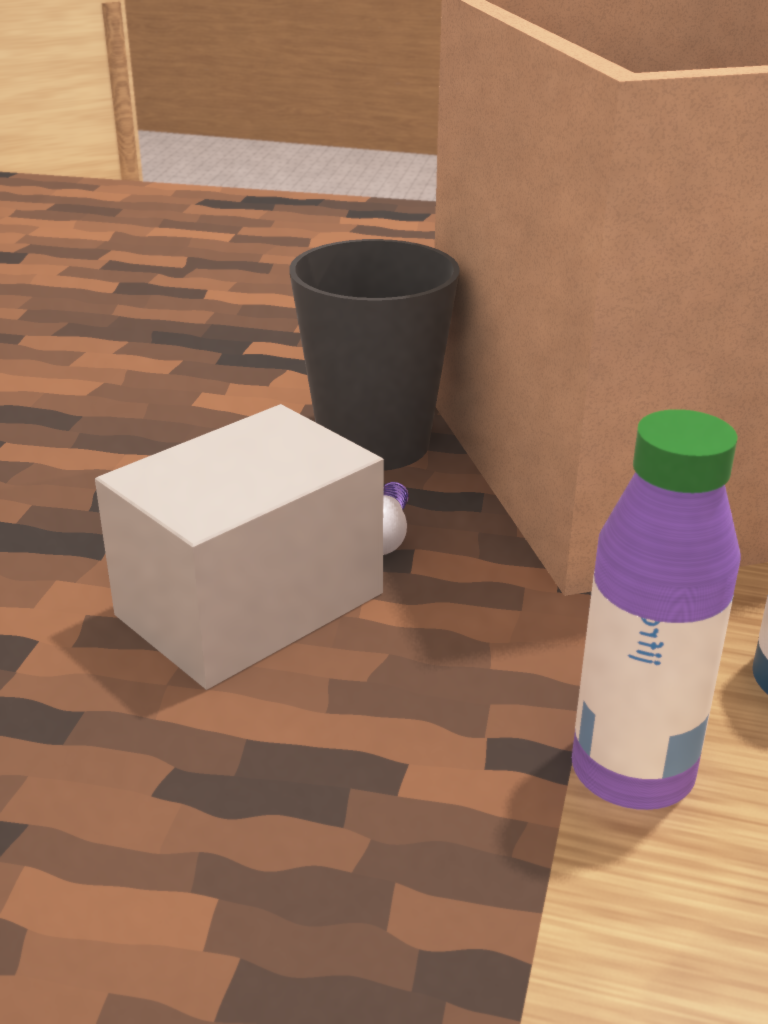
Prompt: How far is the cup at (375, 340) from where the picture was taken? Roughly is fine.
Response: Maybe 0.57 m.

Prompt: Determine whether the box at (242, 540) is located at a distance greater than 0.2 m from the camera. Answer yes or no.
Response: yes

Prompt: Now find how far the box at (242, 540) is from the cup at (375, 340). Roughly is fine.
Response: About 0.16 m, straight-line.

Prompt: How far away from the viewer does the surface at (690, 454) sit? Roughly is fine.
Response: Around 0.35 m.

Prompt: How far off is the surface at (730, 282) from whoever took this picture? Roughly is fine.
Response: I'd estimate 0.46 m.

